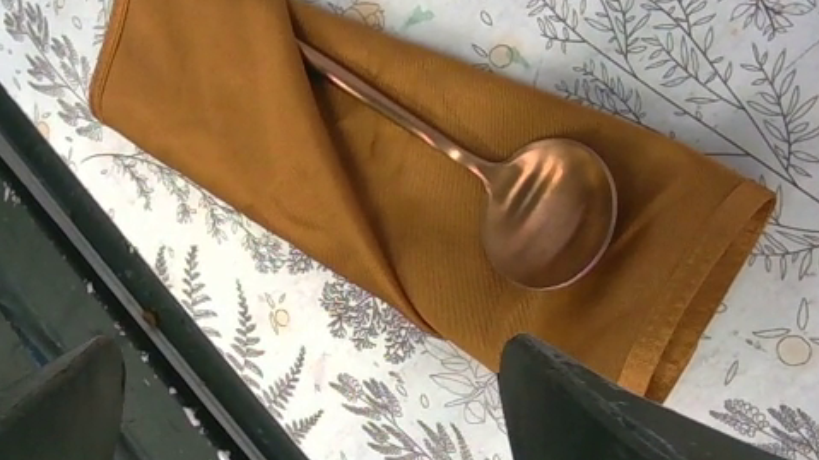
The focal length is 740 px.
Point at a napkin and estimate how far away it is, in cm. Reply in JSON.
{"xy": [209, 91], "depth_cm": 30.3}
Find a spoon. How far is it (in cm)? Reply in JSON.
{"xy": [546, 231], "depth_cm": 23.4}
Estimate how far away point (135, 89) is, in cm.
32.1
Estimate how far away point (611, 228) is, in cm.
21.8
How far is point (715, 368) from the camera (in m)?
0.235
